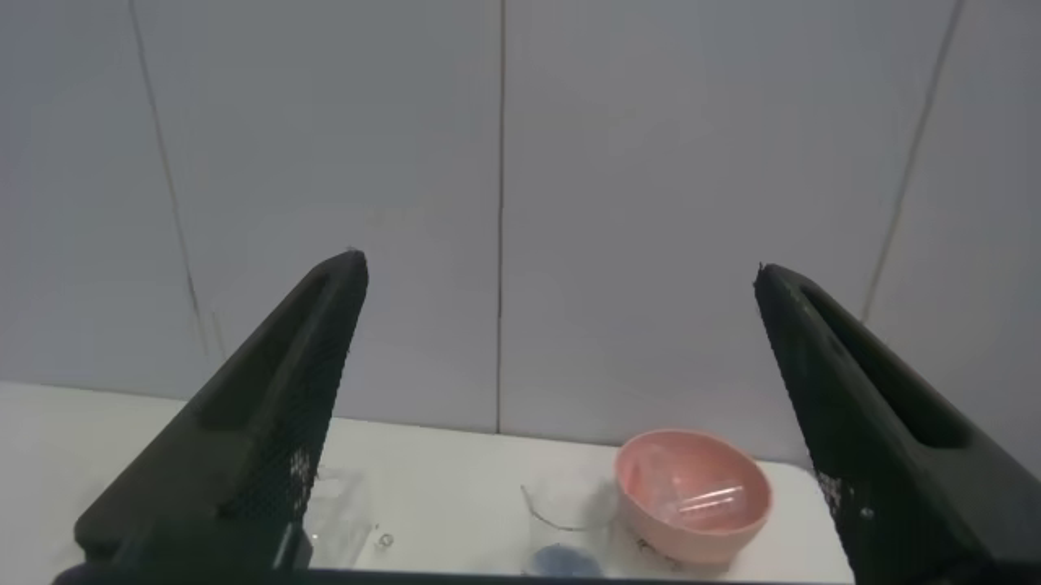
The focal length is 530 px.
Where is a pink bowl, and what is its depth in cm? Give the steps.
Position in the image: (709, 463)
Edges: (620, 497), (771, 497)
Apparent size = 771 - 620 = 151 px
Physical size ~ 14.6 cm
Depth = focal length * physical size / apparent size = 530 * 14.6 / 151 = 51.2 cm
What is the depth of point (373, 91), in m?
0.546
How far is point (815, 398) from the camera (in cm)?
9.5
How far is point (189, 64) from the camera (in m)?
0.558
